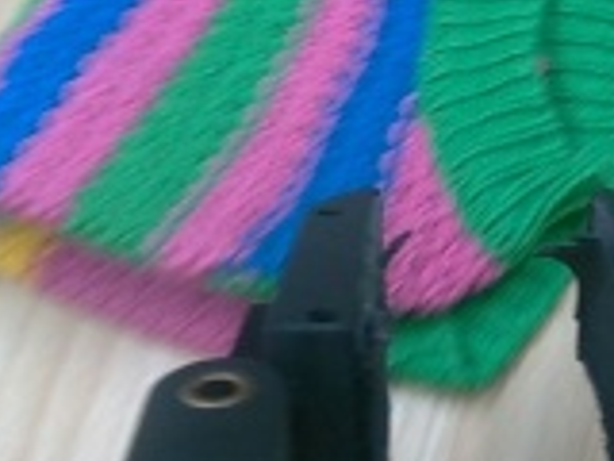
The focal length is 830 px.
Say how far the striped knit garment at column 320, row 63 is from point column 362, row 28. 1.1 cm
Depth estimate for the striped knit garment at column 320, row 63, please. Roughly 15.8 cm.
Given 7 cm, is point column 589, row 82 nearer the camera than that? Write 1 for yes and 0 for no. 0
